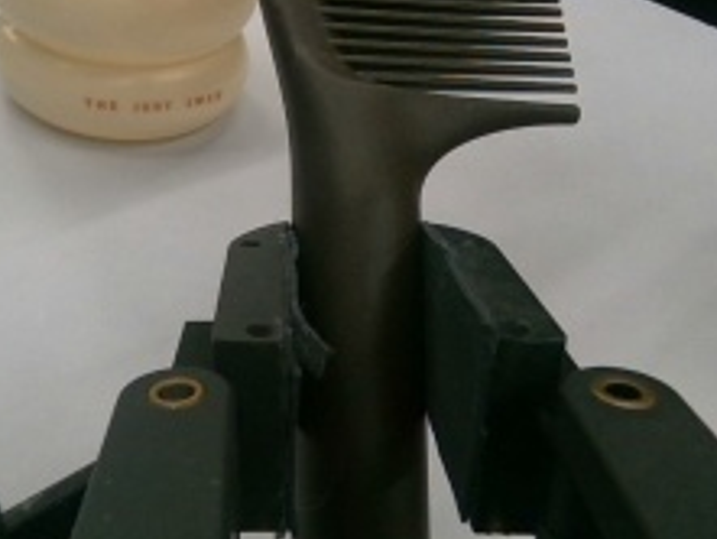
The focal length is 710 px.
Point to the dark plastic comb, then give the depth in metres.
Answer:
(394, 131), 0.095 metres

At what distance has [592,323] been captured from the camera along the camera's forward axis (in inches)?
10.00

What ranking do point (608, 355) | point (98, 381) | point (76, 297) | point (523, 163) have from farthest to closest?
point (523, 163) → point (608, 355) → point (76, 297) → point (98, 381)

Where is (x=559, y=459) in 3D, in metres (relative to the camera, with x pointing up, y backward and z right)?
(-0.019, -0.074, 0.020)

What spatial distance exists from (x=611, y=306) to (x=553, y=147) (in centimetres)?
10.5

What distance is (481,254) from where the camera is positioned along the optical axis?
0.305 feet

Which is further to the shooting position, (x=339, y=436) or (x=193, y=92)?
(x=193, y=92)

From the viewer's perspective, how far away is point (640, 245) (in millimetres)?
296

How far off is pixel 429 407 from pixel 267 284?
0.089ft

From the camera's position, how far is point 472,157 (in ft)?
1.049

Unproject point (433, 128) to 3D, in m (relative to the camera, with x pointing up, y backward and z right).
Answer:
(0.019, -0.097, 0.010)

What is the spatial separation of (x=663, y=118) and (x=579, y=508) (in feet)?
1.181

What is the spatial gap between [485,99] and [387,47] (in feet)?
0.050

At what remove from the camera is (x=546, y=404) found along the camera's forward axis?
78 mm

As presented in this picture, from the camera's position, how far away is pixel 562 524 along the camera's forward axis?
74 millimetres

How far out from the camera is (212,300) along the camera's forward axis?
221 millimetres

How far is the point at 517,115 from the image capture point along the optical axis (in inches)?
4.01

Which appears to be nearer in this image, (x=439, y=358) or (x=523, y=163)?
(x=439, y=358)
